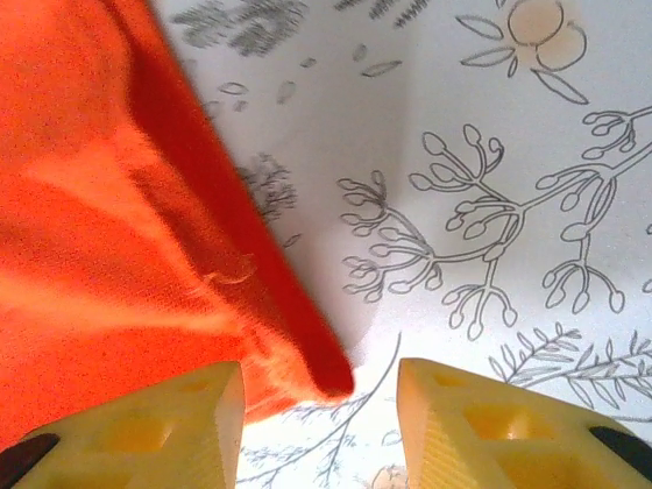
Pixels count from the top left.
jaw tips to the cloth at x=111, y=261 forward along the gripper's pointing direction:
5.0 cm
L/R of the cloth w.r.t. gripper:
left
